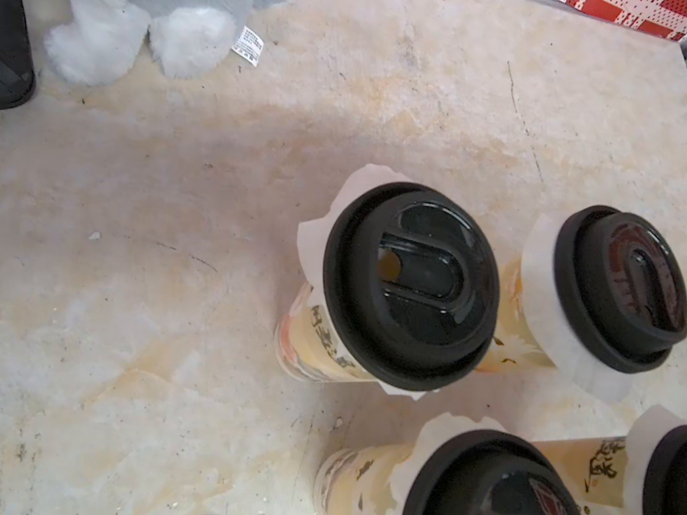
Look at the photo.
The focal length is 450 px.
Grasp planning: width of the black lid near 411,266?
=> About 80 millimetres.
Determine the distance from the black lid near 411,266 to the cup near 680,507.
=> 178 millimetres or so.
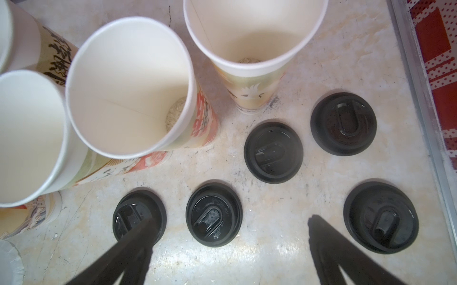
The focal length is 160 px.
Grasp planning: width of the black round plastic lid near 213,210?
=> About 85 millimetres.
